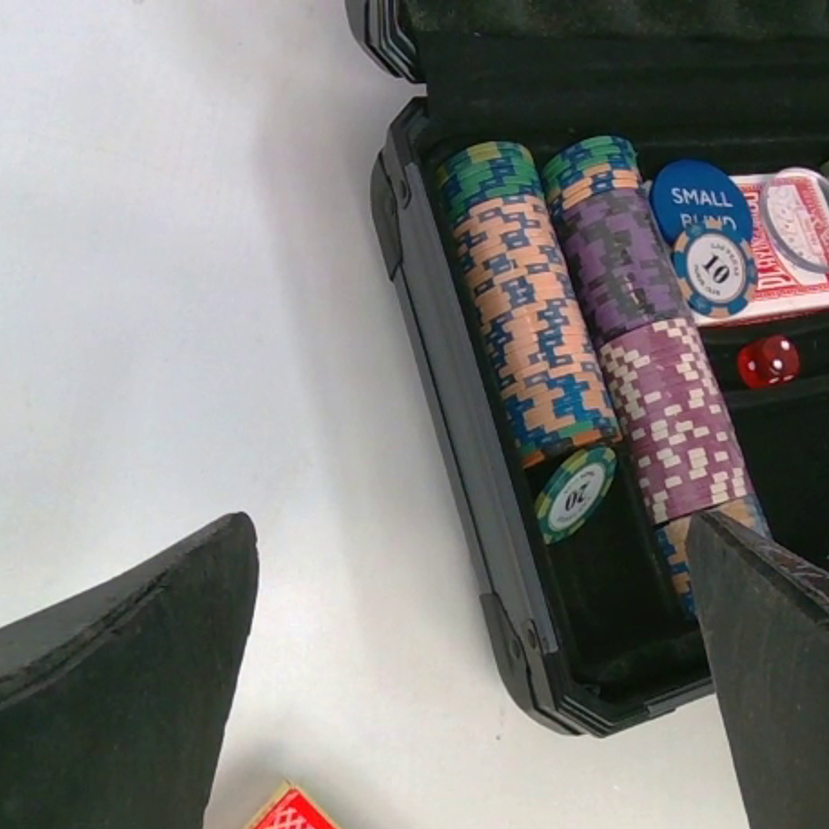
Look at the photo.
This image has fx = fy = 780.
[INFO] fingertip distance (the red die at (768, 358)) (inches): 8.3
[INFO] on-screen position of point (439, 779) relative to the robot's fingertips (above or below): below
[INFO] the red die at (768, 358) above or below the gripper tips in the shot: above
